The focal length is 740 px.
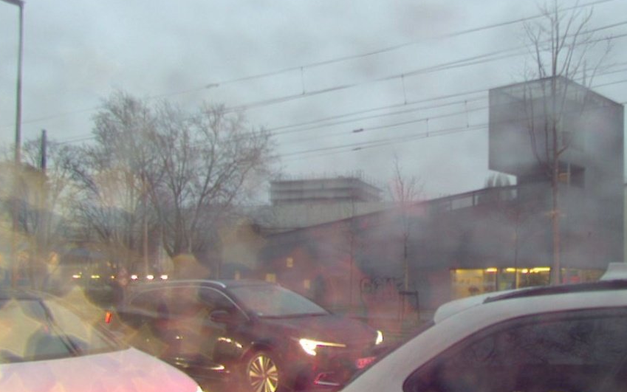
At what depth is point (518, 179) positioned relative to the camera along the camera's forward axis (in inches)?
1878

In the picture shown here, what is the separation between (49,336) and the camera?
6252mm

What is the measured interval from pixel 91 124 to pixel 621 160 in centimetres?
5310

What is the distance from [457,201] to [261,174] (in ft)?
121

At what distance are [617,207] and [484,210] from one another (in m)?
9.66

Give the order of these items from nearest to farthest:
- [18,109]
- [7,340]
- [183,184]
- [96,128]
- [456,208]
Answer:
1. [7,340]
2. [18,109]
3. [456,208]
4. [183,184]
5. [96,128]

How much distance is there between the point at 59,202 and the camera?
6599 cm

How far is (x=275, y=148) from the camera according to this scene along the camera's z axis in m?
78.8

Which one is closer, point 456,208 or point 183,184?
point 456,208

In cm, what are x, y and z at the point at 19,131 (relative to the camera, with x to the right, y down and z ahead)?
(-778, -163, 2019)

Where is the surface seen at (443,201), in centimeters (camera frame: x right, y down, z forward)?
(847, 39, 4759)

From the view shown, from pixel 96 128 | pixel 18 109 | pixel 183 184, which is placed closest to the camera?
pixel 18 109

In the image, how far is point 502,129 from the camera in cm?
4506

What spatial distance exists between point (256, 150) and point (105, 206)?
53.5 feet

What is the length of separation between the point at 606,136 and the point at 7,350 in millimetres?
46550

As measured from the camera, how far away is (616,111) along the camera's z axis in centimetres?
4829

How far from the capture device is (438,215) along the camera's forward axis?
4764 cm

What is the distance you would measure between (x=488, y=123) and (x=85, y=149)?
116 feet

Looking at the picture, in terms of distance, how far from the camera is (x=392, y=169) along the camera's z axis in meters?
25.9

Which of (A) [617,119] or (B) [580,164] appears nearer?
(B) [580,164]

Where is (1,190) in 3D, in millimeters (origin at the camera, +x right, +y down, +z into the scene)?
(-29411, -332, 71420)

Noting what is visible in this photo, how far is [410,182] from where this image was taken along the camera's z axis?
2596cm
